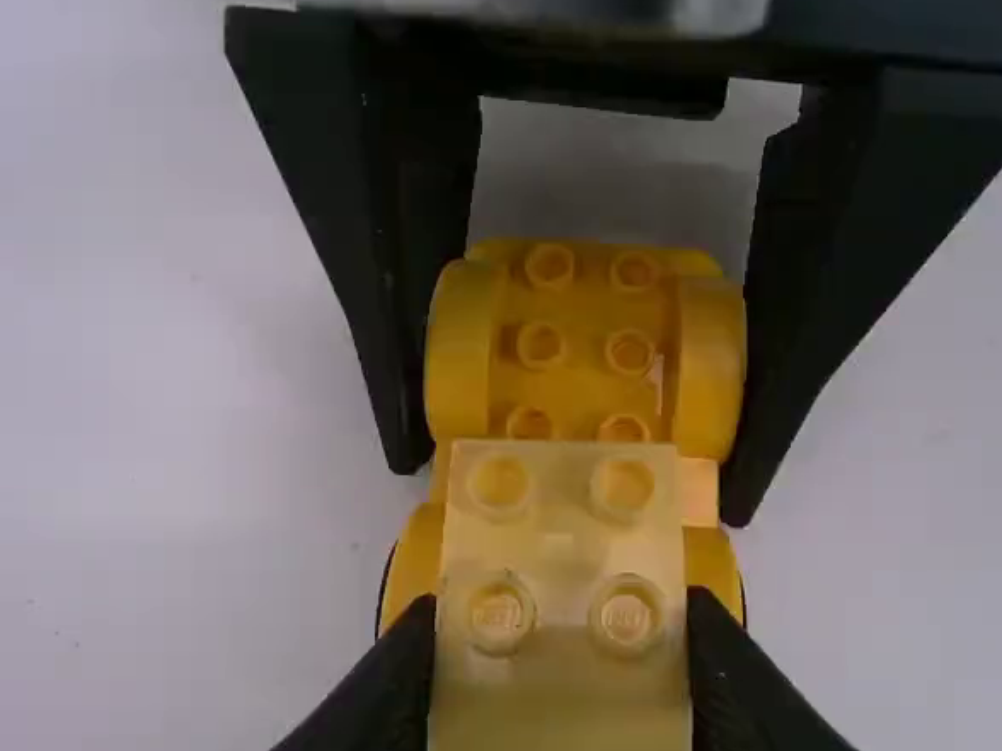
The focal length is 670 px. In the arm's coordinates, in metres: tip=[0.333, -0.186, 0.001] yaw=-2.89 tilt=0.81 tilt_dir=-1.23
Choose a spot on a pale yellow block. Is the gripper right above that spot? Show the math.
Pale yellow block: pixel (561, 705)
Where the gripper would land: (563, 627)
Offset right in the picture ≈ 0.001 m
Offset up in the picture ≈ -0.008 m
Picture right, in the arm's axes = (cos(yaw), sin(yaw)) = (cos(-2.89), sin(-2.89)) = (-0.969, -0.249)
Picture up, in the arm's axes = (-sin(yaw), cos(yaw)) = (0.249, -0.969)
Move = offset right × picture right + offset up × picture up = 0.001 × (-0.969, -0.249) + (-0.008) × (0.249, -0.969) = (-0.003, 0.008) m
Goal = tip + move = (0.333, -0.186) + (-0.003, 0.008) = (0.330, -0.178) m
Length of the move = √((-0.003)² + 0.008²) = 0.009 m
Lined up (within 0.02 m)? 0.009 < 0.02, so yes
